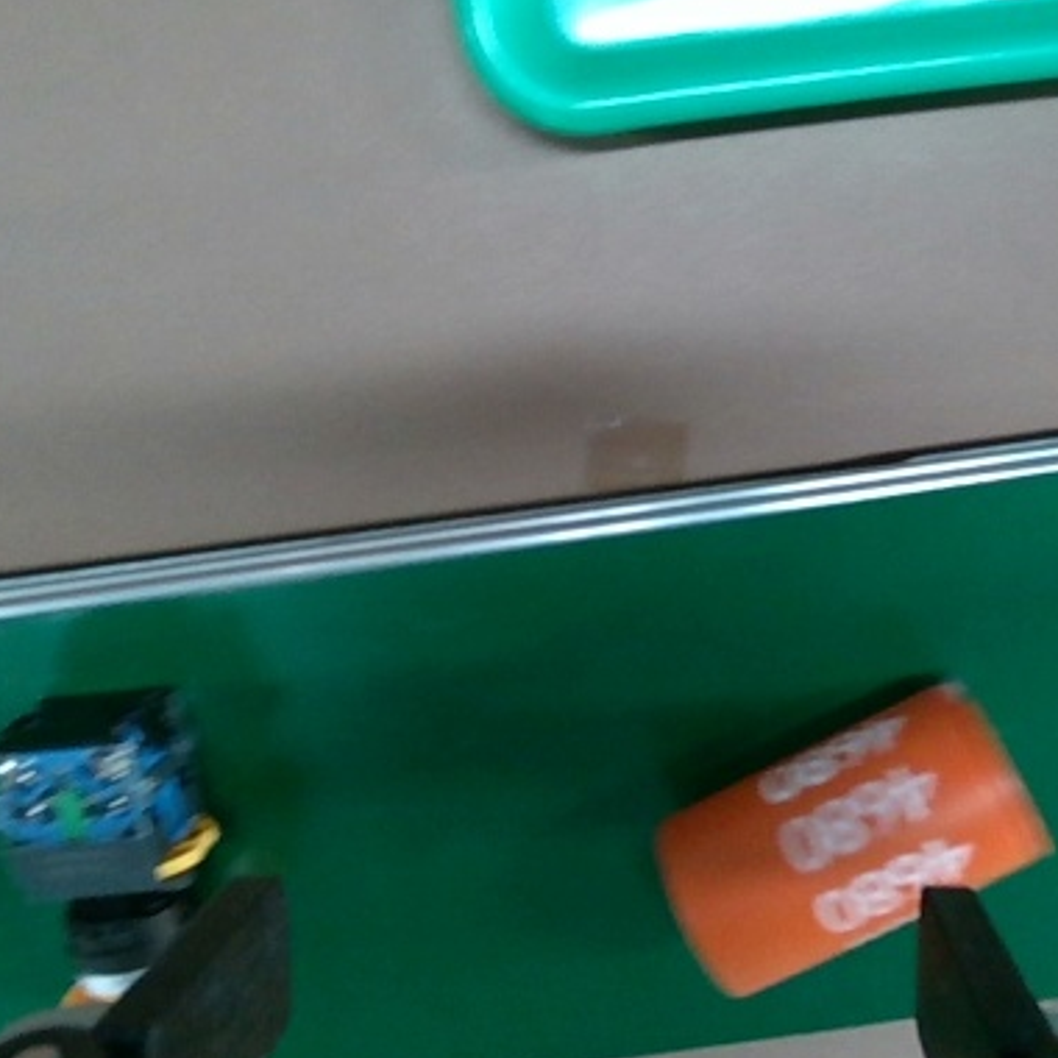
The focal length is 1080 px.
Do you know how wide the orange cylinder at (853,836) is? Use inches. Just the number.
1.7

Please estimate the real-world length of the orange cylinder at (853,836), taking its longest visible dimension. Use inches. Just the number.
3.2

